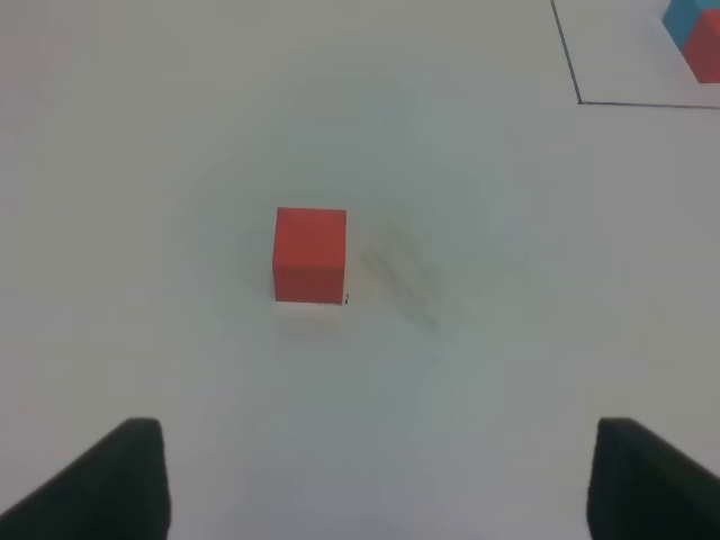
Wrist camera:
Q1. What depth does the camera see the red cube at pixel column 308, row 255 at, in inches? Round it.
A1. It's about 14 in away.

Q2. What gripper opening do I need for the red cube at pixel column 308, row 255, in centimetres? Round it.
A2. About 4 cm.

